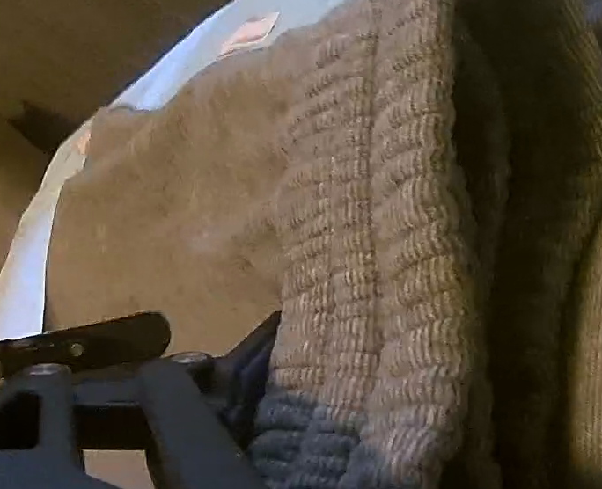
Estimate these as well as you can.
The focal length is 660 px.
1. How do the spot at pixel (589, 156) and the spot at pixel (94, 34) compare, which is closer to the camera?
The spot at pixel (589, 156)
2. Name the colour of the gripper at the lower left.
The gripper is black.
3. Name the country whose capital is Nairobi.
Kenya
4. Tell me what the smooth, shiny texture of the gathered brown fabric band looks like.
It's ribbed and bunched, not smooth.
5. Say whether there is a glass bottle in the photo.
No, there is no glass bottle in view.
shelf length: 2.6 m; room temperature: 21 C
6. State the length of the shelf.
The shelf is 2.6 m long.
